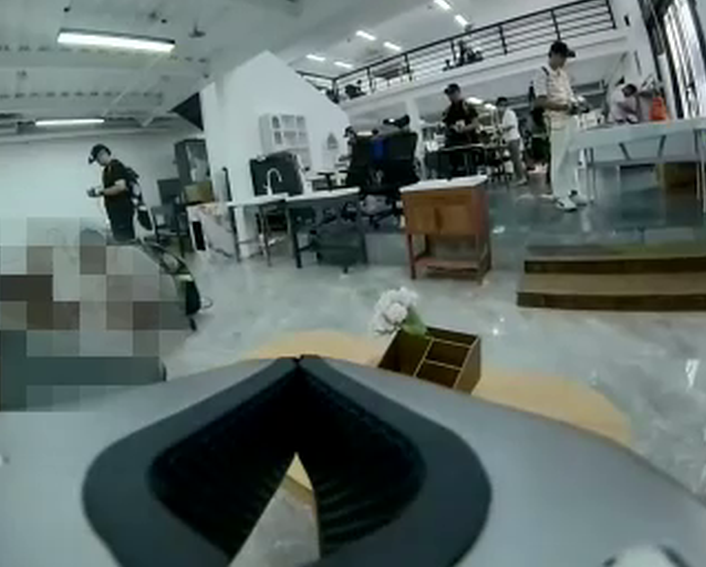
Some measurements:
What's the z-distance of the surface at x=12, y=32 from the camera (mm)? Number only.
1527

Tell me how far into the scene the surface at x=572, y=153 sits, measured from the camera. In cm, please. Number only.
266.3

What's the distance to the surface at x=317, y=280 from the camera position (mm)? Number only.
3119

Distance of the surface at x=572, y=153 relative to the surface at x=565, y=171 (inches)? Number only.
8.7

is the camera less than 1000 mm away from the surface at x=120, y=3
Nope.

